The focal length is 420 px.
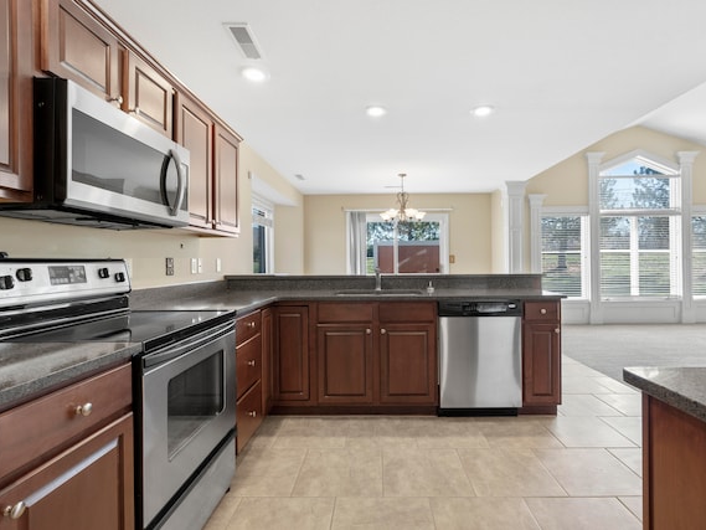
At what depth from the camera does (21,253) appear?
171 centimetres

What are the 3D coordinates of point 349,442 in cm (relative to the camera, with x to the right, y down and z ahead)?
(-2, 109, 260)

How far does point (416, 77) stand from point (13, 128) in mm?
2409

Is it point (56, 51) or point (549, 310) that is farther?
point (549, 310)

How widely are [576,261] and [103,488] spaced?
7.98 meters

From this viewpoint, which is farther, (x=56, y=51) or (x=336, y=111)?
(x=336, y=111)

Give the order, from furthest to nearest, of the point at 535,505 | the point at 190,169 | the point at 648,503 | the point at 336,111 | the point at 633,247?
the point at 633,247 > the point at 336,111 > the point at 190,169 > the point at 535,505 > the point at 648,503

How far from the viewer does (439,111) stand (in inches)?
144

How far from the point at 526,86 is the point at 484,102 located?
38 cm

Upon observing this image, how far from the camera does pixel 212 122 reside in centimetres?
276

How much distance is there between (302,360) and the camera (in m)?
3.01

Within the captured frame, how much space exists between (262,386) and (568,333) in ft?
17.8

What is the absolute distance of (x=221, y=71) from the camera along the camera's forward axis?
2.78 metres

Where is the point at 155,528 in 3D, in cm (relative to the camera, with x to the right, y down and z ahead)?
(-64, 86, 141)

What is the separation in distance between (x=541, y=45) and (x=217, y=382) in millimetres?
2599

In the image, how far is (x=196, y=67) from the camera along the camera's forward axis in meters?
2.72

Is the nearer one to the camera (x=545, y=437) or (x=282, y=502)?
(x=282, y=502)

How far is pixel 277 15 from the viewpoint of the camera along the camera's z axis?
2.19 meters

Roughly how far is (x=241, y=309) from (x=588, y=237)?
714cm

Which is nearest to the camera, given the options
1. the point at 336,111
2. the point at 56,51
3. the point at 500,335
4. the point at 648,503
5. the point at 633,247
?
the point at 648,503

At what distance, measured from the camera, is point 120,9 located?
208 centimetres

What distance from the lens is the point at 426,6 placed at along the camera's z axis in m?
2.13

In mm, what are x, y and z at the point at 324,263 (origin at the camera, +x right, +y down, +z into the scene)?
(-537, -23, 8169)
